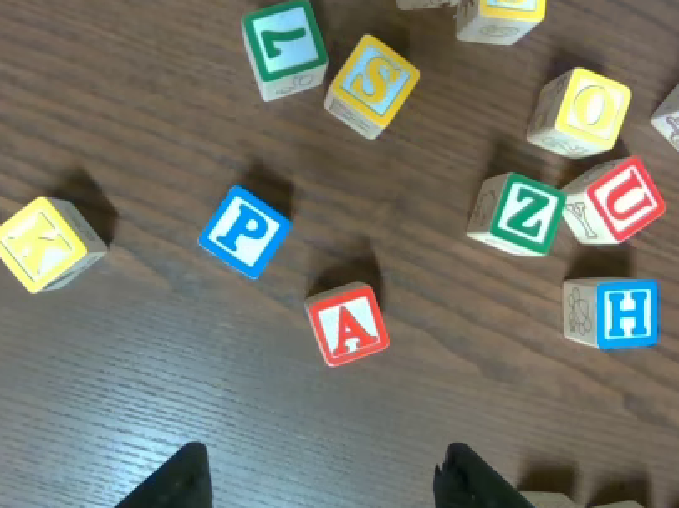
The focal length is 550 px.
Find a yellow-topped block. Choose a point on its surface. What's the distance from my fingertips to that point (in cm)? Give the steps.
Where the fingertips would meet: pixel (314, 475), depth ~ 9.5 cm
Yellow-topped block: pixel (45, 243), depth ~ 22.5 cm
Ahead = object depth - fingertip depth = 22.5 - 9.5 = 13.0 cm
Right of the fingertips ~ -11.3 cm
Down from the fingertips ~ -5.0 cm
Distance = sqrt(ahead**2 + right**2 + down**2) = sqrt(13.0**2 + (-11.3)**2 + (-5.0)**2) = 17.9 cm
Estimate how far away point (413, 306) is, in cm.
27.2
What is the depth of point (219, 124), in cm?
25.8
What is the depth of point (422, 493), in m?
0.278
